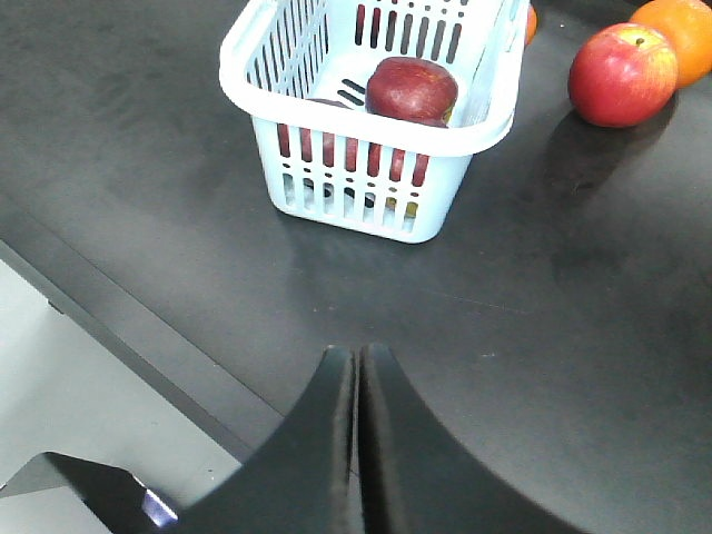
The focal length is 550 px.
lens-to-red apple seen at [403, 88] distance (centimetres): 48.9
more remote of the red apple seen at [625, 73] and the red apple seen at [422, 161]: red apple seen at [625, 73]
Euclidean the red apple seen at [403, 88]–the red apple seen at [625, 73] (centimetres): 20.7
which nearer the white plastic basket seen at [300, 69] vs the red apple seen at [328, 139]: red apple
